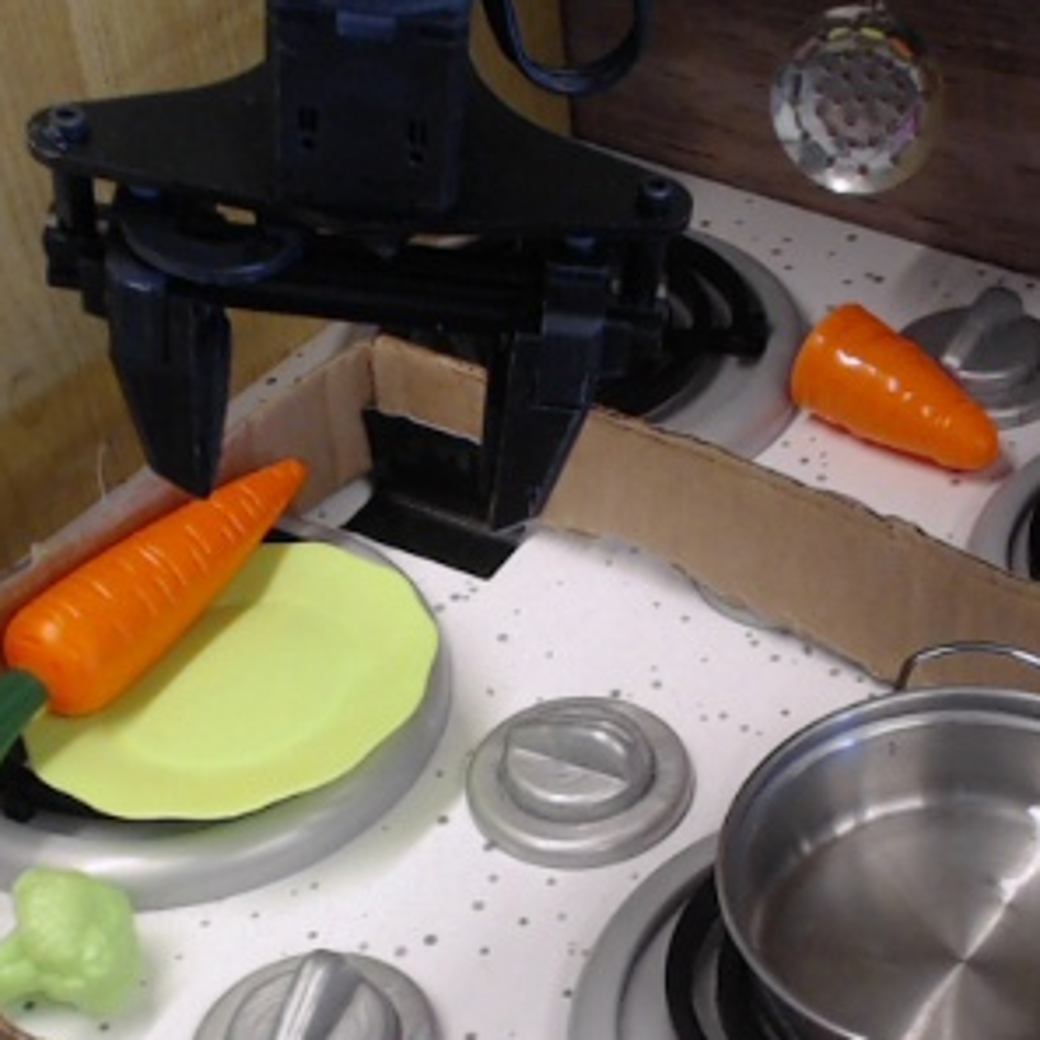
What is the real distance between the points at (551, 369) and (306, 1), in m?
0.08
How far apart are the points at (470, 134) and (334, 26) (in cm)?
4.5
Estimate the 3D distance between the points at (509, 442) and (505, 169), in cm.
4.7
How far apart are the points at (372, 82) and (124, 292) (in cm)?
5.7
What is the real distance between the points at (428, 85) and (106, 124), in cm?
5.8
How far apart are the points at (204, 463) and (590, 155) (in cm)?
8.7
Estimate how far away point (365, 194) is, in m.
0.33
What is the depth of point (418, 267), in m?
0.35
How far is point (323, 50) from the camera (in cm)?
30.4
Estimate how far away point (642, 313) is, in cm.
35.2
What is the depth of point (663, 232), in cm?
33.7
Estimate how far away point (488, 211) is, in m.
0.33
